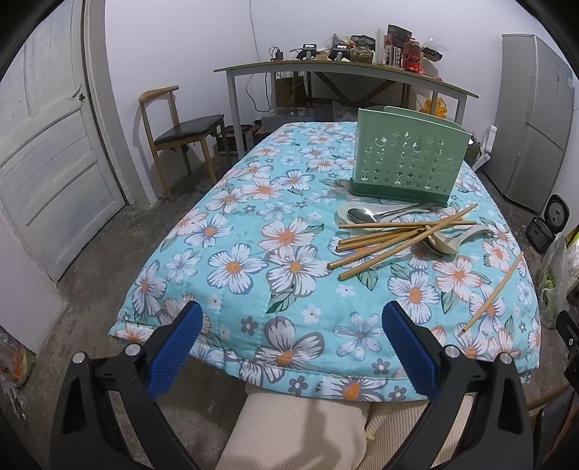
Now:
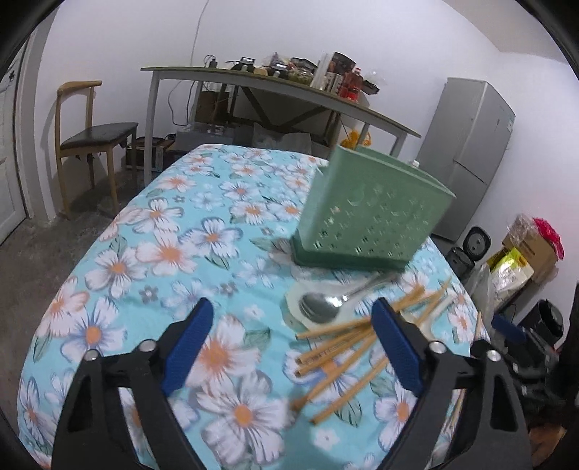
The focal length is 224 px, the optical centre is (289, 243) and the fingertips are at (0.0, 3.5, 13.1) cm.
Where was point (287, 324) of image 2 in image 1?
[336, 224]
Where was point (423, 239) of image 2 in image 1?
[455, 175]
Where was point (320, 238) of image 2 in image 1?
[363, 173]
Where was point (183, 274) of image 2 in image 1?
[272, 199]
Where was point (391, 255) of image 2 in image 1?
[427, 189]
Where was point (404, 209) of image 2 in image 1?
[425, 148]
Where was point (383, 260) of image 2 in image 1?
[421, 192]
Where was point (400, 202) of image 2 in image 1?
[419, 142]
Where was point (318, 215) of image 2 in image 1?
[358, 157]
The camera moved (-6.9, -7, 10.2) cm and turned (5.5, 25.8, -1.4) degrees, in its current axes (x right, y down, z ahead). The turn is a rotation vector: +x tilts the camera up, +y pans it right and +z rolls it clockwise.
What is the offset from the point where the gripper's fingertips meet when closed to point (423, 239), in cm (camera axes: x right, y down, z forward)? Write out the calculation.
In image 1: (455, 175)
Lens distortion: too large to triangulate
Estimated depth ≈ 27.7 cm
Right of the camera ≈ 19.1 cm
Down from the camera ≈ -0.7 cm
Offset = (right, down, depth) − fingertips = (19.1, -0.7, 27.7) − (0.0, 3.5, 13.1) = (19.1, -4.2, 14.6) cm
Between the fingers? no
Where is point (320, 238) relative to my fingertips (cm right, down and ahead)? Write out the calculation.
In image 1: (363, 173)
Lens distortion: too large to triangulate
Estimated depth ≈ 24.6 cm
Right of the camera = (x − centre x) × depth / focal length = (320 − 289) × 24.6 / 224 = 3.4 cm
Down from the camera = (y − centre y) × depth / focal length = (238 − 243) × 24.6 / 224 = -0.5 cm
Offset = (right, down, depth) − fingertips = (3.4, -0.5, 24.6) − (0.0, 3.5, 13.1) = (3.4, -4.0, 11.5) cm
Between the fingers? no
